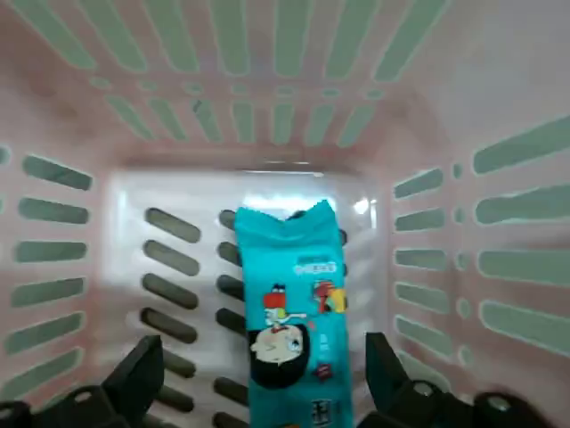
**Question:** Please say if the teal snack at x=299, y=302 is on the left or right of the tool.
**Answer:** right

